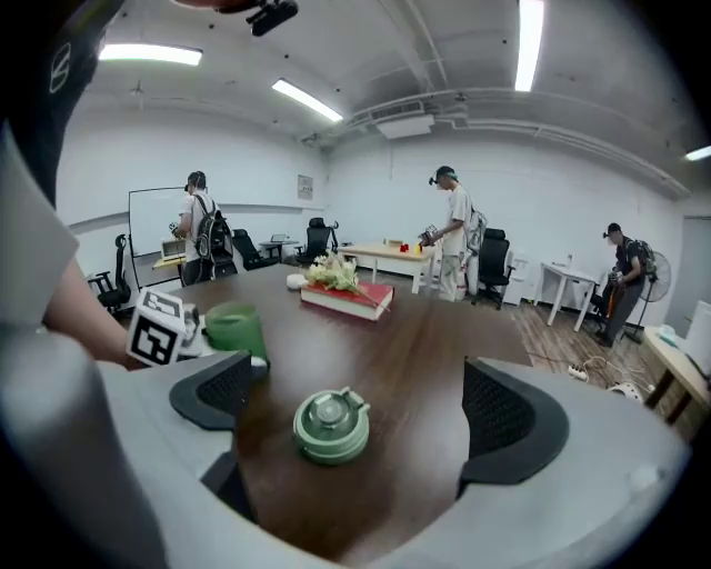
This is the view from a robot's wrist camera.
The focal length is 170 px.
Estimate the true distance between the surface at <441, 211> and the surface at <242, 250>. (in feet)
12.1

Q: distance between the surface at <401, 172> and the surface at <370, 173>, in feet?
2.4

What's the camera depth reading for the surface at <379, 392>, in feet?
0.7

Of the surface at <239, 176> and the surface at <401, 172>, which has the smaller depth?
surface at <239, 176>

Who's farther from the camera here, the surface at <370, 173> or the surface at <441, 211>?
surface at <370, 173>

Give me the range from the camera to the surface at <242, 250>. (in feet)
8.8

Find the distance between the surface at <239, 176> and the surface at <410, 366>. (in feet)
12.1

